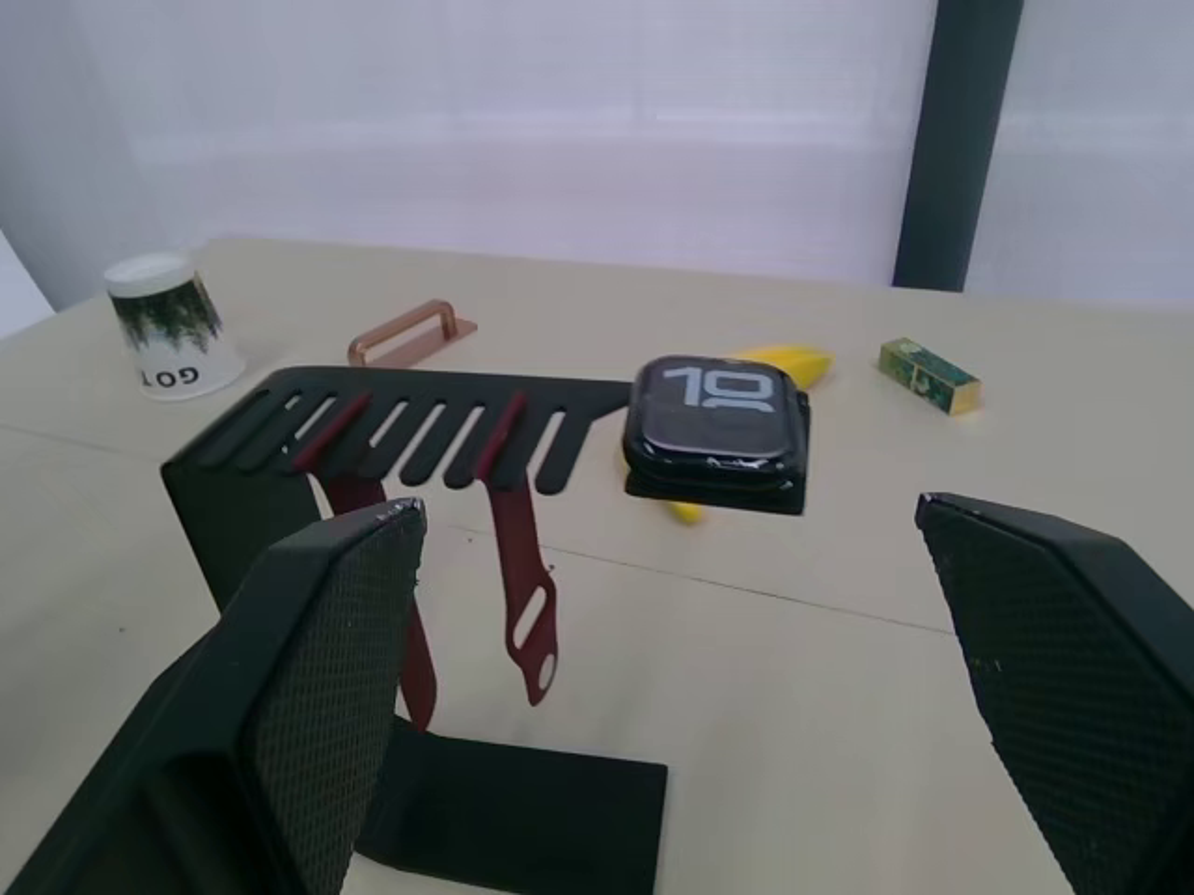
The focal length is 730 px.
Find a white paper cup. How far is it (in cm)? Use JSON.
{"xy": [168, 327], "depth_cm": 51.9}
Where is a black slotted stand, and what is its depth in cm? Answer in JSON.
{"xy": [402, 424], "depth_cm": 17.7}
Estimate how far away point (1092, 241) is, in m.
0.696
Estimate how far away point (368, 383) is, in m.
0.192
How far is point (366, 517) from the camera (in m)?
0.092
